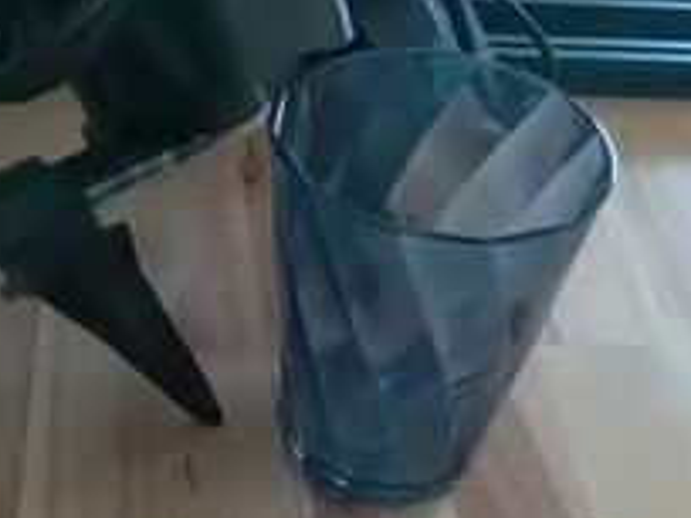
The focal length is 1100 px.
Identify the one closer to the camera: pixel (45, 455) or pixel (641, 225). pixel (45, 455)
I'm wondering how far pixel (184, 384) is from pixel (631, 238). No need to be exact. approx. 209 millimetres
Check if pixel (631, 238) is closer to camera than pixel (184, 384). Answer yes or no. no
Camera distance of pixel (398, 116)? No need to be exact. approx. 318 millimetres
So how far away from us is pixel (248, 201) in this picture? No need to be exact. approx. 449 millimetres
